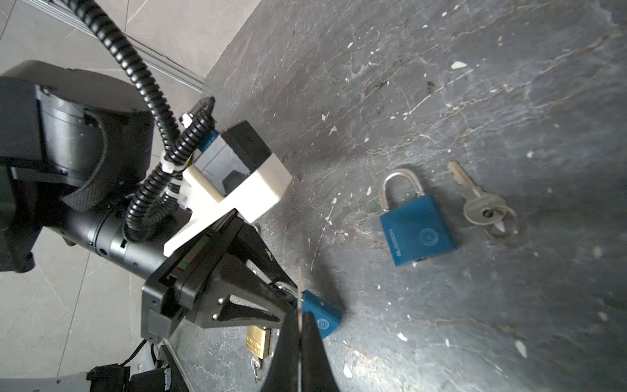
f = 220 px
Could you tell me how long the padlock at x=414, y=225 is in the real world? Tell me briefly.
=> 6.1cm end to end.
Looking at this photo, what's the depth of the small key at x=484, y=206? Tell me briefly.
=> The small key at x=484, y=206 sits about 12.7cm away.
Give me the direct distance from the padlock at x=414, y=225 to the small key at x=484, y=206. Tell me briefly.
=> Just about 3.8cm.
